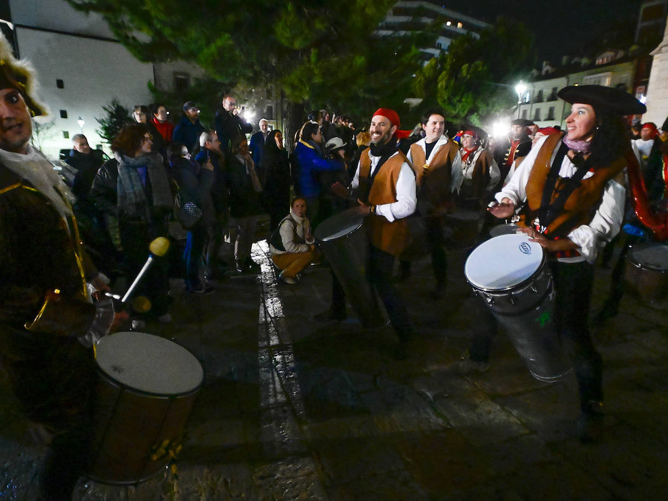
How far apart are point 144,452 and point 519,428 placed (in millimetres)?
2274

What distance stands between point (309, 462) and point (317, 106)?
14357 mm

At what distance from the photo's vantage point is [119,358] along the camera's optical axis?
1.83 meters

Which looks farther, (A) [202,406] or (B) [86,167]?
(B) [86,167]

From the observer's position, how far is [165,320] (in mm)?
4227

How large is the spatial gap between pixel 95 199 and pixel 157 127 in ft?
13.2

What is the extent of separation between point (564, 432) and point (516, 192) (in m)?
1.60

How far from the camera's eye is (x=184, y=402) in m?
1.76

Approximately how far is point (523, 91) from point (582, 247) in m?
27.7

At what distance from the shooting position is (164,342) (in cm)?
202

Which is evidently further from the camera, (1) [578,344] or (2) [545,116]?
(2) [545,116]

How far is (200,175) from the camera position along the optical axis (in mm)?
5021

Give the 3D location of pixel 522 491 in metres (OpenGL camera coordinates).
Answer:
(1.00, -1.28, -2.27)

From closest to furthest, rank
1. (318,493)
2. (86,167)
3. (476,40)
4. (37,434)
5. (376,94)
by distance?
(37,434) → (318,493) → (86,167) → (376,94) → (476,40)

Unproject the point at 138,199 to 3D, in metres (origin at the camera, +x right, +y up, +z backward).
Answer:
(-1.87, 0.48, -3.83)

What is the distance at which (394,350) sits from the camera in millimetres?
3607

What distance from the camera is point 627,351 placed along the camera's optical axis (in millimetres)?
3845

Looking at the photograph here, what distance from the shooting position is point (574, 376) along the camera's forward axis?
3.41m

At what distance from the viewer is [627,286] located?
3845 mm

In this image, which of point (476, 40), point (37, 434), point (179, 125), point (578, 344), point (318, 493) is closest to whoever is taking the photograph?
point (37, 434)

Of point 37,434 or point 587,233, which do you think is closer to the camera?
point 37,434

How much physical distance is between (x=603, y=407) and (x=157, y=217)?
395 cm

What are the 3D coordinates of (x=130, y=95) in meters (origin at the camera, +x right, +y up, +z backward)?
(-16.14, 12.25, -31.75)
